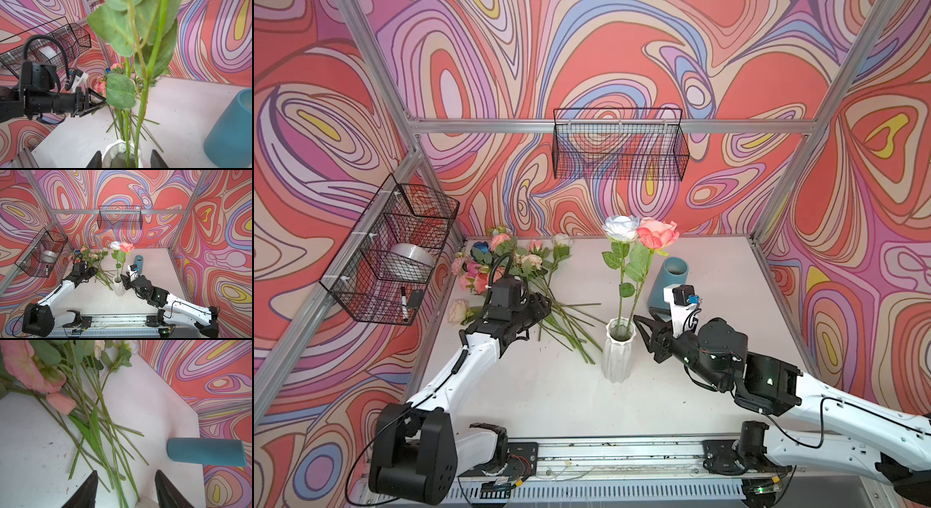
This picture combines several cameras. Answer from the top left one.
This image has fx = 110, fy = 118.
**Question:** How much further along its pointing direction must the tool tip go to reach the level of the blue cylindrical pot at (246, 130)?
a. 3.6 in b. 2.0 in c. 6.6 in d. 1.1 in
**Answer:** a. 3.6 in

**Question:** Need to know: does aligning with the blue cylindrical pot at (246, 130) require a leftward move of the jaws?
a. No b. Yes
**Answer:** a. No

